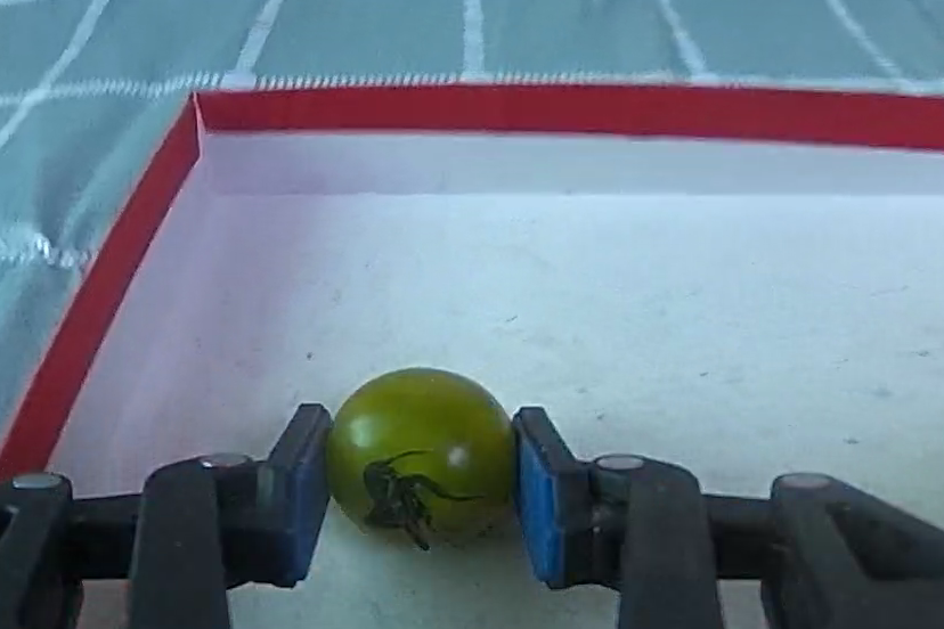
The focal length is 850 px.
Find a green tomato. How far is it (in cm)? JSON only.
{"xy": [421, 455], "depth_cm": 13.4}
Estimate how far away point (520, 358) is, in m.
0.197
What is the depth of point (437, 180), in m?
0.247
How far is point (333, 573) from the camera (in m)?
0.153
